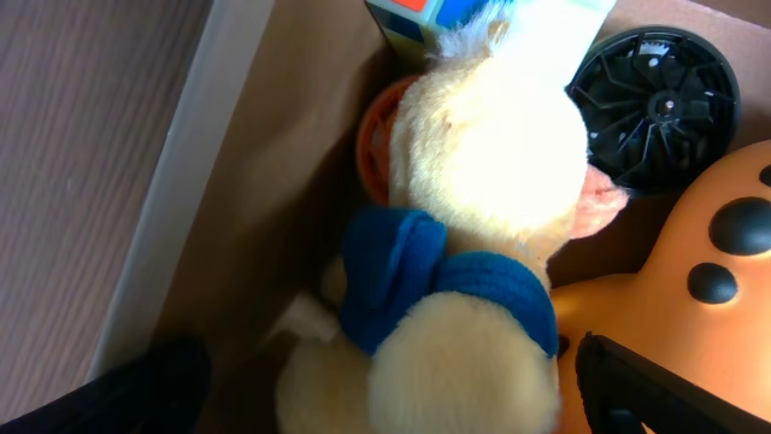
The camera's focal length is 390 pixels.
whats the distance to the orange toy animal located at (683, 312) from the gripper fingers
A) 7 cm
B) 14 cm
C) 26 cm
A
